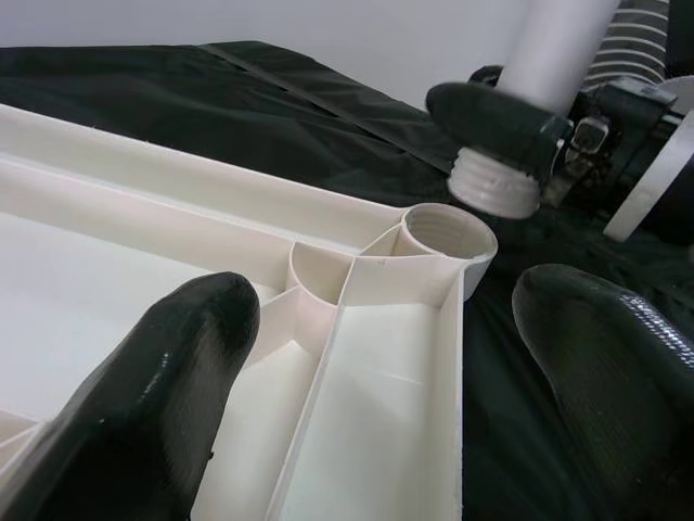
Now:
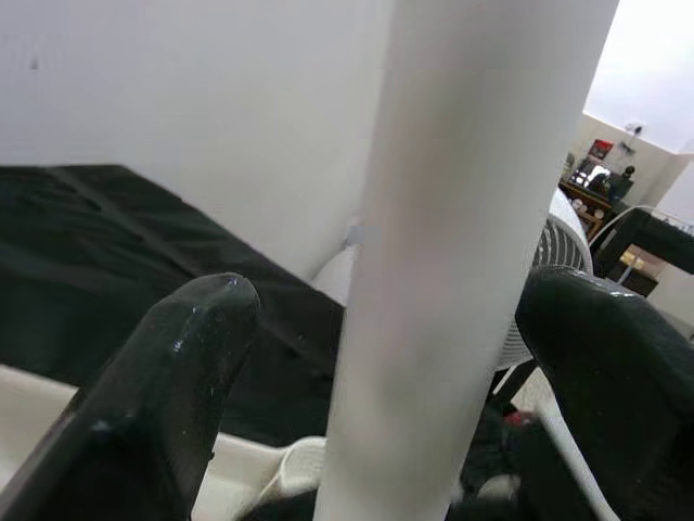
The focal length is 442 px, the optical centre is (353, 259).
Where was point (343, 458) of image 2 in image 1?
moved
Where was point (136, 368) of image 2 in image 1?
on the gripper
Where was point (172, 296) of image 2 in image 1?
on the gripper
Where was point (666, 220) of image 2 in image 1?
out of view
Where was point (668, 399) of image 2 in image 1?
on the gripper
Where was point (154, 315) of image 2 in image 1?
on the gripper
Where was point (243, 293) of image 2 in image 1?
on the gripper
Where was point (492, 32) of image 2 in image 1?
out of view
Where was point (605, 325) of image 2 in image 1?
on the gripper
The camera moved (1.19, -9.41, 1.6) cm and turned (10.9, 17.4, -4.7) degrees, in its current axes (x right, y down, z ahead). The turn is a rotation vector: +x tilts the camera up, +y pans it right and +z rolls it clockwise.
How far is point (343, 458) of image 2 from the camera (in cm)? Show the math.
In image 1: it moved, so can't triangulate
Depth by eye ~ 9.4 cm
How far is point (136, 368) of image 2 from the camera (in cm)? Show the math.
In image 1: it moves with the camera, so can't triangulate
Depth by eye ~ 6.0 cm
